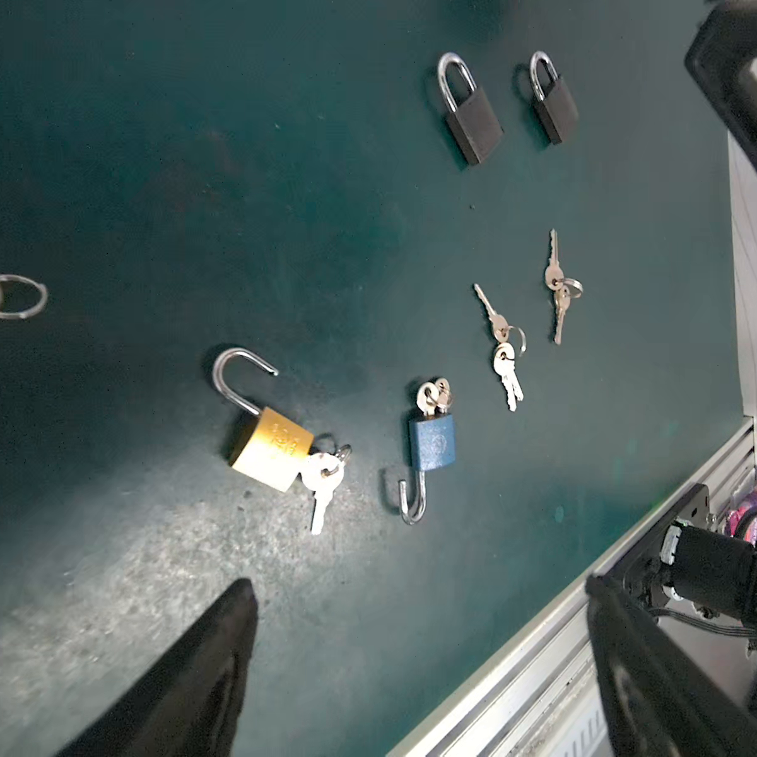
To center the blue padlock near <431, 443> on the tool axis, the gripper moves 0.3 inches to the right and 1.8 inches down.
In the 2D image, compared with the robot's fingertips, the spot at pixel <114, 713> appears lower.
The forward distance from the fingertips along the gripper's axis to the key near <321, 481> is 3.3 inches.
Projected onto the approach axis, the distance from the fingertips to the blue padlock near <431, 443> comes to 4.6 inches.
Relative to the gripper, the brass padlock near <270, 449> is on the left.
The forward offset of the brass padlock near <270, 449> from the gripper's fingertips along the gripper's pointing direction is 2.9 inches.
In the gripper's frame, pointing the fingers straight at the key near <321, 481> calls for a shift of 1.6 inches to the left and 1.6 inches down.
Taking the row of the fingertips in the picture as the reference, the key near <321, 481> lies above it.
